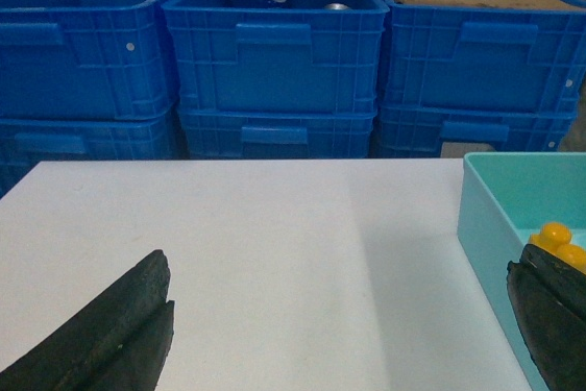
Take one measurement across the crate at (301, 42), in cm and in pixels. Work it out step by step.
Actual span ≈ 28.7 cm
Endpoints: (174, 42), (379, 42)
Span in the image = 379 - 174 = 205 px
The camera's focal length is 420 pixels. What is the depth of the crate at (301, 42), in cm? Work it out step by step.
Distance = focal length * actual span / span in the image = 420 * 28.7 / 205 = 58.8 cm
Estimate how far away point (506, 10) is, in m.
0.590
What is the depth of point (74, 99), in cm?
59.5
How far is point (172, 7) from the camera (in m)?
0.569
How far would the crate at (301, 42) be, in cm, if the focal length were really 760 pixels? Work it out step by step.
Distance = focal length * actual span / span in the image = 760 * 28.7 / 205 = 106.4 cm
